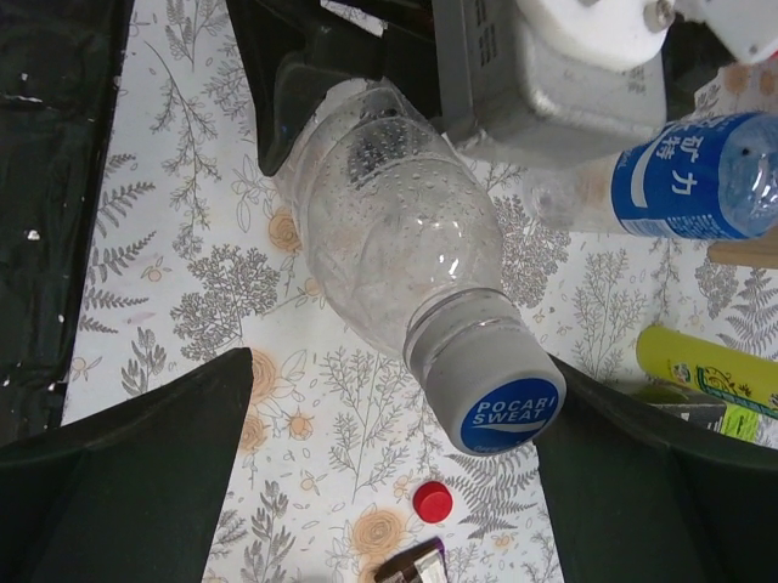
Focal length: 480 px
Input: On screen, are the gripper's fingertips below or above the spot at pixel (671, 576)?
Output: above
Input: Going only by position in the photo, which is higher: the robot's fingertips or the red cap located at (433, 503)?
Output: the robot's fingertips
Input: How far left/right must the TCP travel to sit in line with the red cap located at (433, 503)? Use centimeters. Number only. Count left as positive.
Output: -3.7
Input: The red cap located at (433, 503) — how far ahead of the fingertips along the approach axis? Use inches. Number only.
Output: 1.5
